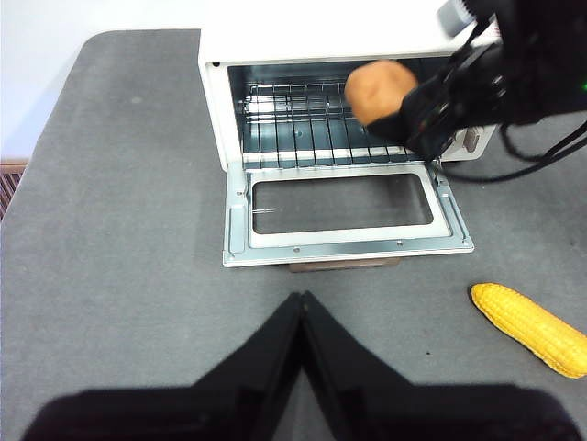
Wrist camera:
Question: How far must the end effector travel sideways and vertically to aim directly at the yellow corn cob, in cm?
Answer: 25.8 centimeters to the right and 19.3 centimeters down.

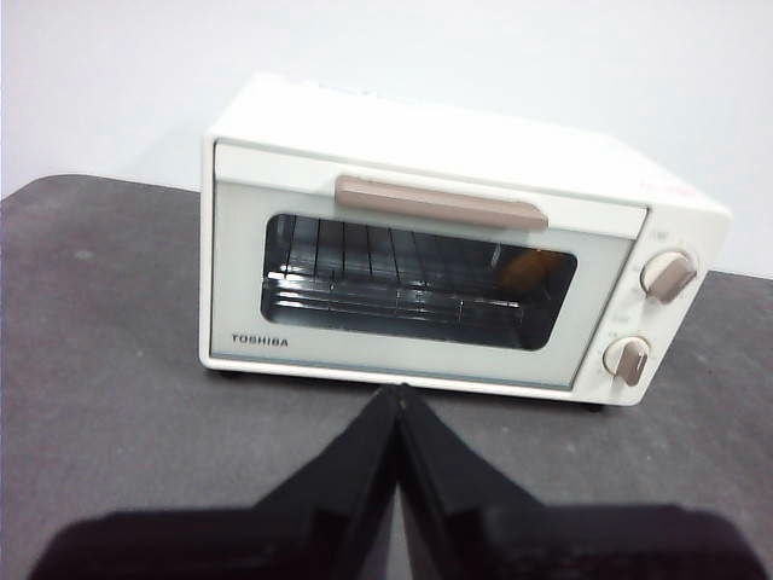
Question: How far must the end effector travel sideways and vertically to aim directly at the tan bar handle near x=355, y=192, in cm?
Answer: 2.5 centimeters to the left and 1.0 centimeters up.

